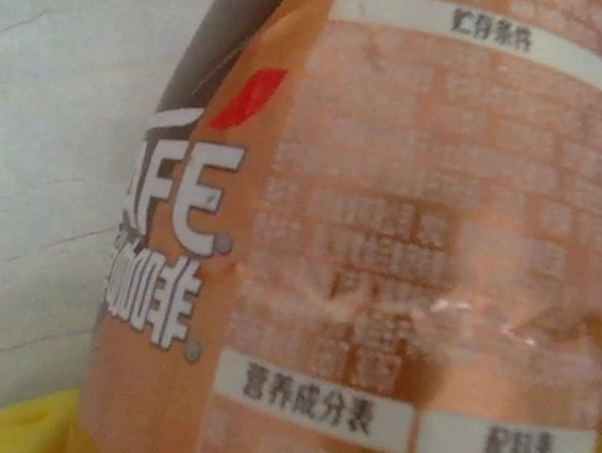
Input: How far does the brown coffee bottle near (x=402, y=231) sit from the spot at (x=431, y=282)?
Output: 0.2 in
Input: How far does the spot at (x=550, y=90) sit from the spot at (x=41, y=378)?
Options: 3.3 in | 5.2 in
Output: 3.3 in
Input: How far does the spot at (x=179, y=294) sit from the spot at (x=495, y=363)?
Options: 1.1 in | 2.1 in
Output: 1.1 in
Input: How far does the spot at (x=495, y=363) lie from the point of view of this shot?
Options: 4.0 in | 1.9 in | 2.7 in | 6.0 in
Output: 1.9 in
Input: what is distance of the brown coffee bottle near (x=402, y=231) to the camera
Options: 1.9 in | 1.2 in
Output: 1.9 in
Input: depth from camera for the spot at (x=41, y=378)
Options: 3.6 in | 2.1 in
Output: 3.6 in
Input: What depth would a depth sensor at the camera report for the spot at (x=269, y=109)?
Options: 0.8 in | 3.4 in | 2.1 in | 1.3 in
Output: 2.1 in
